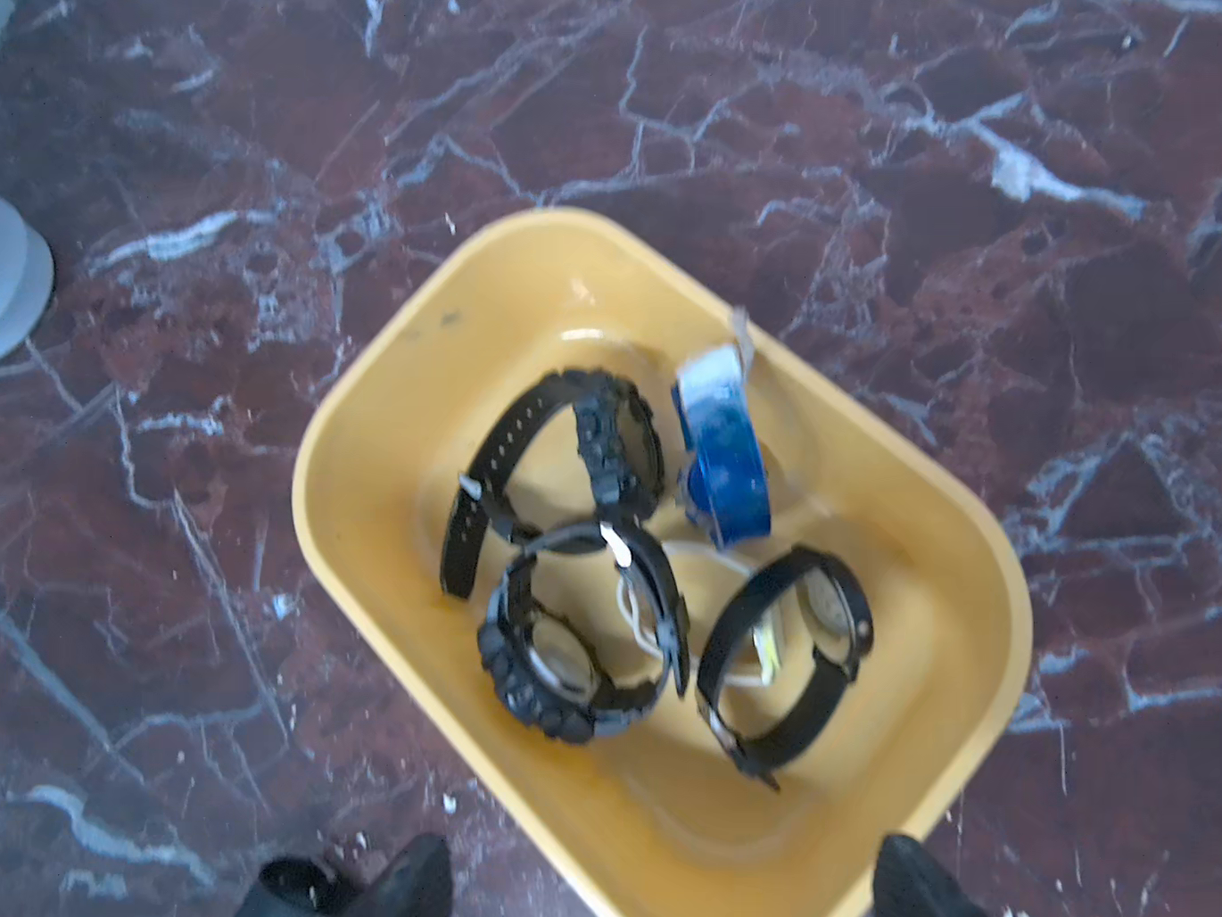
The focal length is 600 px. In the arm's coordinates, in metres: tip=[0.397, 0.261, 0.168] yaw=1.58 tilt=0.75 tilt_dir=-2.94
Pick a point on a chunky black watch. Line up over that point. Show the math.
Chunky black watch: pixel (834, 600)
Spot straight below the gripper: (729, 764)
Offset right in the image ≈ 0.042 m
Offset up in the image ≈ 0.055 m
Image right, in the arm's axes = (cos(yaw), sin(yaw)) = (cos(1.58), sin(1.58)) = (-0.009, 1.000)
Image up, in the arm's axes = (-sin(yaw), cos(yaw)) = (-1.000, -0.009)
Move = offset right × image right + offset up × image up = 0.042 × (-0.009, 1.000) + 0.055 × (-1.000, -0.009) = (-0.055, 0.042) m
Target = tip + move = (0.397, 0.261) + (-0.055, 0.042) = (0.342, 0.303) m
Distance to move = √((-0.055)² + 0.042²) = 0.069 m
Lined up already (within 0.02 m)? 0.069 ≥ 0.02, so no
